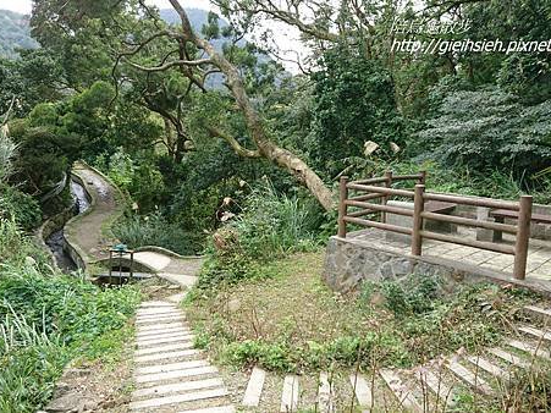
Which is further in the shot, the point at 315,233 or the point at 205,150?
the point at 205,150

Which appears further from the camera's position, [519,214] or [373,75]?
[373,75]

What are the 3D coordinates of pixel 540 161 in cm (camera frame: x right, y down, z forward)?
(410, -69, 670)

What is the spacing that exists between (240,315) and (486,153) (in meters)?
4.90

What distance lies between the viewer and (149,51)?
1339 cm

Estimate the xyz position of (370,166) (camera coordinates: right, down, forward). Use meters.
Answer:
(1.80, -0.75, 8.18)

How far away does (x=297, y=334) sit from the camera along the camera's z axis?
3.77 m

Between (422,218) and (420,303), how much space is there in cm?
84

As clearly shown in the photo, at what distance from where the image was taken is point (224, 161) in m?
10.7

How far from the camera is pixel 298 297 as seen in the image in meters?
5.03

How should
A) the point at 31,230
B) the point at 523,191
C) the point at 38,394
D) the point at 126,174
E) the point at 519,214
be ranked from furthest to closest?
1. the point at 126,174
2. the point at 31,230
3. the point at 523,191
4. the point at 519,214
5. the point at 38,394

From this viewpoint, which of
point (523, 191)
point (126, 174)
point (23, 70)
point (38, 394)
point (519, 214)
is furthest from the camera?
point (126, 174)

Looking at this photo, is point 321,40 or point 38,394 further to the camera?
point 321,40

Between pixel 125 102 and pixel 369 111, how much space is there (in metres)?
7.00

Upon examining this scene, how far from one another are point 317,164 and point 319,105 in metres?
1.22

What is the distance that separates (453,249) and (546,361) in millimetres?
2331

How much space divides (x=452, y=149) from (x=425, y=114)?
8.69 ft

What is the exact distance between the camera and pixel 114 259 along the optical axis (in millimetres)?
9249

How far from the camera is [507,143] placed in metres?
6.67

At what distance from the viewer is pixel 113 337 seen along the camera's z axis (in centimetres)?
410

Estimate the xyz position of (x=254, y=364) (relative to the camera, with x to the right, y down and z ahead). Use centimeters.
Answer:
(-16, 120, 327)

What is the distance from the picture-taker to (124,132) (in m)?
12.0

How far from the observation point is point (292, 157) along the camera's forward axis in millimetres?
9081
